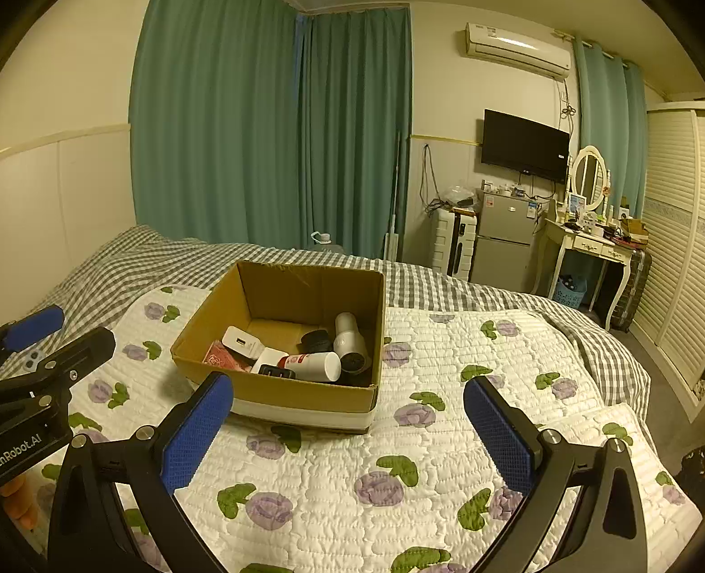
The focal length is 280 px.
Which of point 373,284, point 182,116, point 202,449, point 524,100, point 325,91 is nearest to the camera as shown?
point 202,449

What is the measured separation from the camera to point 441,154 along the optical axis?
189.1cm

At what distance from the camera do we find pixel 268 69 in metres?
1.452

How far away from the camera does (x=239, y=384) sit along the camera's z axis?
0.244m

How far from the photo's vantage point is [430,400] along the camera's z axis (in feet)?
1.049

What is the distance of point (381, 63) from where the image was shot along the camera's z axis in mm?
1732

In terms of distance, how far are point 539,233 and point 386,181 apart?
4.283ft

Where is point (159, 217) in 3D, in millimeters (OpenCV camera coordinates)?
(-888, -326, 1030)

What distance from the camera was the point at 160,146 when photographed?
3.006 ft

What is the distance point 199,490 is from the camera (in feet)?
0.615

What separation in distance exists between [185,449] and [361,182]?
2.295 metres

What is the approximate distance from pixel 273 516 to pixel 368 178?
2269 mm

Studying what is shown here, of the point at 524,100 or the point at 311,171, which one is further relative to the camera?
the point at 311,171

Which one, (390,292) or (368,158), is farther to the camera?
(368,158)

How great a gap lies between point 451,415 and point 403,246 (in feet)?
6.807

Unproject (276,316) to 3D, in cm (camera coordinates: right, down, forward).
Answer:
(-12.4, 4.9, 43.8)

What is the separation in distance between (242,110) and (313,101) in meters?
0.877

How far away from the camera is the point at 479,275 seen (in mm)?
1780

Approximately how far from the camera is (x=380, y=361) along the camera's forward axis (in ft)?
0.848

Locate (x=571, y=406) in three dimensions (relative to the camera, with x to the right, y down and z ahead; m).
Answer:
(0.288, 0.153, 0.252)

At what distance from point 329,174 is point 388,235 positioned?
71.9 centimetres

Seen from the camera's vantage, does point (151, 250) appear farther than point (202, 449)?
Yes

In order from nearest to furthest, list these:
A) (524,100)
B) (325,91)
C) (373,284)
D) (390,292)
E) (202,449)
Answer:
(202,449) < (373,284) < (390,292) < (524,100) < (325,91)
